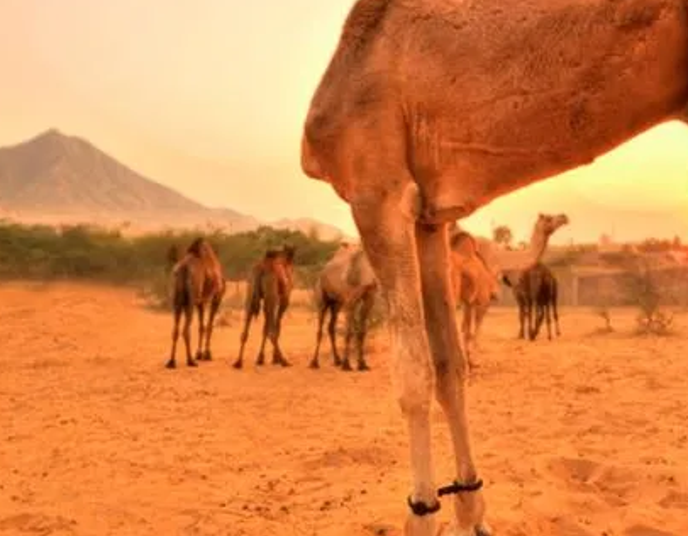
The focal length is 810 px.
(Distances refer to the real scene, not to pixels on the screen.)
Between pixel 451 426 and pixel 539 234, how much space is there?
51.8 feet

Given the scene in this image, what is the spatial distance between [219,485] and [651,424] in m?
4.02

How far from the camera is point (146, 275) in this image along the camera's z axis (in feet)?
112

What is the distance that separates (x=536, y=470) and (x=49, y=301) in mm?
24499

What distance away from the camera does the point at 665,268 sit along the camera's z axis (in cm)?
3283

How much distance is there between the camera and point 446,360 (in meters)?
4.17

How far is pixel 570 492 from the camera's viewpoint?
4.95 meters

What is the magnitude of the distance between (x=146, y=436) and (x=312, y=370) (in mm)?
6190

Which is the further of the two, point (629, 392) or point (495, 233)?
point (495, 233)

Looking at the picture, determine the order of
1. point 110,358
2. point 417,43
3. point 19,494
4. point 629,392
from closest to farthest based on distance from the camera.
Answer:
point 417,43 < point 19,494 < point 629,392 < point 110,358

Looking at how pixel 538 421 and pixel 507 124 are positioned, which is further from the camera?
pixel 538 421

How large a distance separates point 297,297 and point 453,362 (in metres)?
30.5

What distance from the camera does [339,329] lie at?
20.3m

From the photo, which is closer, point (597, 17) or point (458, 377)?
point (597, 17)

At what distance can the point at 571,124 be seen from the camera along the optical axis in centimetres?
313

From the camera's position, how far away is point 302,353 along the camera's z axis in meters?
16.5

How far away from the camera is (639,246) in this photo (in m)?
47.1

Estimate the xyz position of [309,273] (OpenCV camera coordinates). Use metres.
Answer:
(-1.36, 0.23, 32.27)

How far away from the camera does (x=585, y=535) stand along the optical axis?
4.10m

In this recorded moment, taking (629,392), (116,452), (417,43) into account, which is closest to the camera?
(417,43)

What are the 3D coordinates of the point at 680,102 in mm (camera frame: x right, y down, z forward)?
(1326, -651, 3090)

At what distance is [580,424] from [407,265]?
452 centimetres

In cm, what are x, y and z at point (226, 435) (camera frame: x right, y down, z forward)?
(-111, 157, 777)
